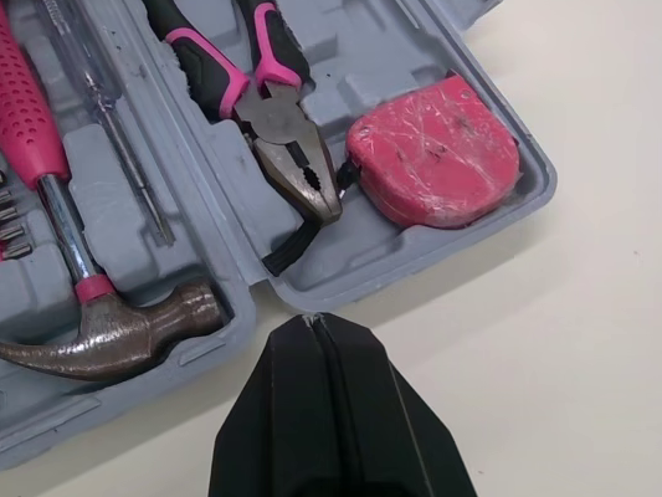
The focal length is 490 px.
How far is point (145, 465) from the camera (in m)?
0.16
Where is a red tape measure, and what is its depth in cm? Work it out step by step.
Position in the image: (430, 132)
Opposite edges: (372, 201), (496, 116)
Size in pixels = sqrt((496 - 372)**2 + (201 - 116)**2) = 150 px
Physical size ~ 5.7 cm
Distance from the camera = focal length * physical size / size in pixels = 490 * 5.7 / 150 = 18.6 cm
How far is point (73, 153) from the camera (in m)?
0.18
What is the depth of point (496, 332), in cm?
18.2
